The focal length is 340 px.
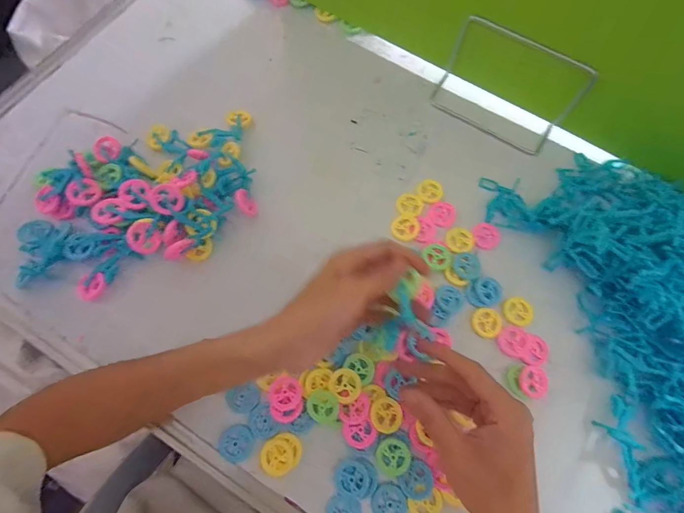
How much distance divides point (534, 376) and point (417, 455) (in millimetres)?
134

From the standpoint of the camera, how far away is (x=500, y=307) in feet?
1.155

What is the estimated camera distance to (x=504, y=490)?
0.221 metres

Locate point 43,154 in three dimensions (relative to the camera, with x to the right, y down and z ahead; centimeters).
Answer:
(-35.1, -12.0, 39.7)

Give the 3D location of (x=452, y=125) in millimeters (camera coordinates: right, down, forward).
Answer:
(149, -177, 456)

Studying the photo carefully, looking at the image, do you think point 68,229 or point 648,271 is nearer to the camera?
point 648,271

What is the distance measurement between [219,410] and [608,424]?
0.359 meters

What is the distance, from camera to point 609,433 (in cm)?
31.2

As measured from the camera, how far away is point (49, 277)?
33.9 cm

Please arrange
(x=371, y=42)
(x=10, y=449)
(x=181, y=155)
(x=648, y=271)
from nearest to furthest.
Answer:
1. (x=10, y=449)
2. (x=648, y=271)
3. (x=181, y=155)
4. (x=371, y=42)

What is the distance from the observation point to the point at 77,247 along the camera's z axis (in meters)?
0.343

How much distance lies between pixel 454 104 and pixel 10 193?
0.533 meters

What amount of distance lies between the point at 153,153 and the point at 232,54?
17.8 cm

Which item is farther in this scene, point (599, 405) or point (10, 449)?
point (599, 405)

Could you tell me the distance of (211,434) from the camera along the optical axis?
12.01 inches

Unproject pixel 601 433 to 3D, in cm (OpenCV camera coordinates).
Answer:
(24.1, 16.5, 31.4)

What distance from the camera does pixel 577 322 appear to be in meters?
0.349

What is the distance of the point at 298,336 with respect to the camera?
23.6 cm

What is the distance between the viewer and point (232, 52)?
0.456 metres

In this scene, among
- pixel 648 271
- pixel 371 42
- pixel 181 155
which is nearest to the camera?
pixel 648 271

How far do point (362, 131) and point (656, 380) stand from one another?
0.400 meters

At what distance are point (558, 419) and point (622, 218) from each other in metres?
0.206
